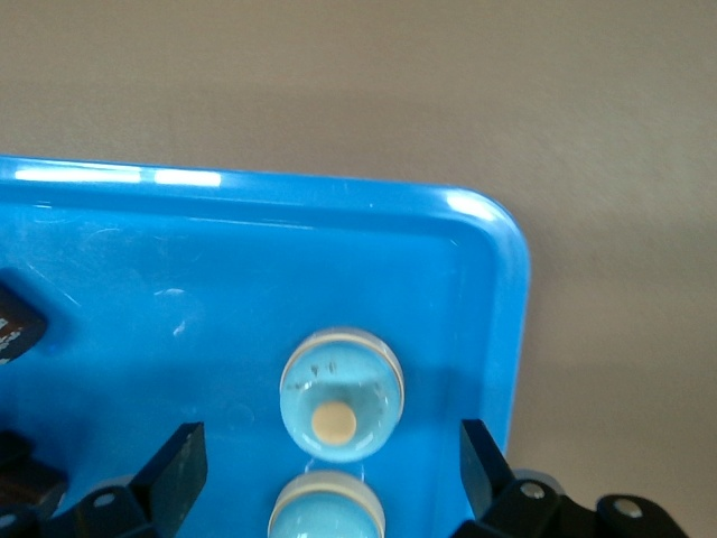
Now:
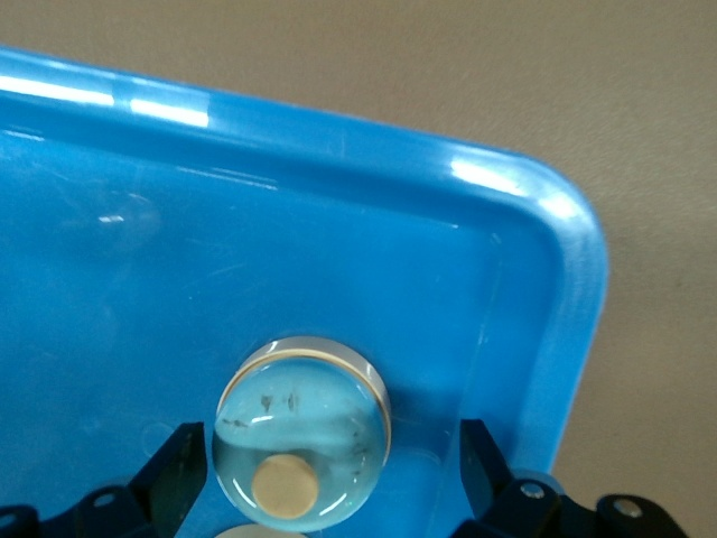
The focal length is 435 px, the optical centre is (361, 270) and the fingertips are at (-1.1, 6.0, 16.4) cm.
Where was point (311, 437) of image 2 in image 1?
[347, 389]
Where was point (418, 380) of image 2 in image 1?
[419, 352]
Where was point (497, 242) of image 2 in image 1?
[456, 247]
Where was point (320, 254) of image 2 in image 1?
[339, 269]
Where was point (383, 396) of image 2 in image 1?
[396, 364]
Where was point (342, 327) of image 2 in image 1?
[361, 318]
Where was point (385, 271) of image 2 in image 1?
[386, 276]
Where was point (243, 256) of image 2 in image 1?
[284, 276]
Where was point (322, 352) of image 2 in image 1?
[348, 335]
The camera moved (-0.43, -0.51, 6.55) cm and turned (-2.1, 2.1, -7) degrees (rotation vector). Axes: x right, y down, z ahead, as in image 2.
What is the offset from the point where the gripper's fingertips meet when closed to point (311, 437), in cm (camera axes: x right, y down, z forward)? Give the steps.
Same point in image 1: (347, 389)
Lens distortion: small
Without the rotation = (347, 389) rotated by (2.1, -2.1, 7) degrees = (318, 369)
Shift in y = 369 - 437 = -68 px
Pixels from centre = 369 - 270 = 99 px
Depth = (focal length * move down - pixels from centre * move ahead) / shift = (435 * (-0.51) - 99 * 6.55) / (-68) = (-221.85 - 648.45) / (-68) = -870.3 / (-68) = 12.8 cm
Right of the camera = (x - centre x) * depth / focal length = (311 - 361) * 12.8 / 435 = -1.5 cm
Down from the camera = (y - centre y) * depth / focal length = (437 - 270) * 12.8 / 435 = 4.9 cm
From the fingertips = (right, down, depth) - fingertips = (-1.5, 4.9, 12.8) - (-1.1, 6.0, 16.4) = (-0.4, -1.1, -3.6) cm
Between the fingers? maybe
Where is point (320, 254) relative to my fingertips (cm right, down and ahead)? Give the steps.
Same point in image 1: (339, 269)
Lens distortion: small
Without the rotation = (339, 269) rotated by (2.1, -2.1, 7) degrees = (324, 249)
Shift in y = 249 - 254 = -5 px, too small to triangulate
Estimated depth ~ 15.4 cm
Right of the camera = (x - centre x) * depth / focal length = (320 - 361) * 15.4 / 435 = -1.5 cm
Down from the camera = (y - centre y) * depth / focal length = (254 - 270) * 15.4 / 435 = -0.6 cm
From the fingertips = (right, down, depth) - fingertips = (-1.5, -0.6, 15.4) - (-1.1, 6.0, 16.4) = (-0.4, -6.6, -1.0) cm
Between the fingers? no
